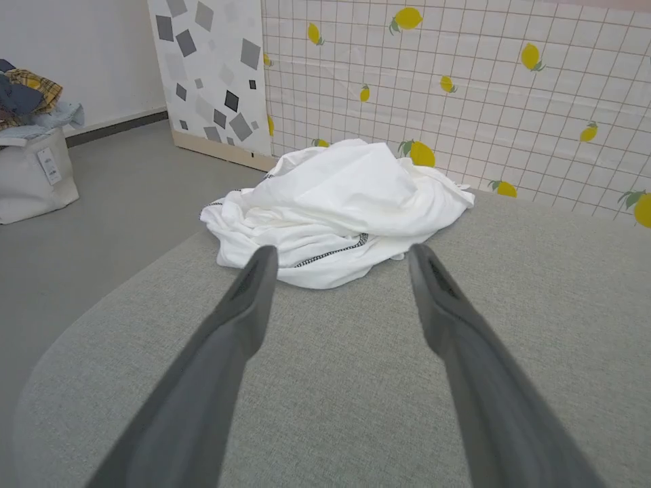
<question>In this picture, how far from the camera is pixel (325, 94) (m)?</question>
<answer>1.029 m</answer>
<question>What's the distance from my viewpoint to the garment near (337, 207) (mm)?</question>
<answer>293 mm</answer>
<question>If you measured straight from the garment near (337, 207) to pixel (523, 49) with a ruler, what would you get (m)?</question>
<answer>0.764 m</answer>
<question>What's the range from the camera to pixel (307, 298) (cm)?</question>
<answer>29.1 cm</answer>
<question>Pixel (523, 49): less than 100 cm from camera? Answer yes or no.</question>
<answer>Yes</answer>
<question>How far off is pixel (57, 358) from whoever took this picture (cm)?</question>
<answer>26.5 cm</answer>
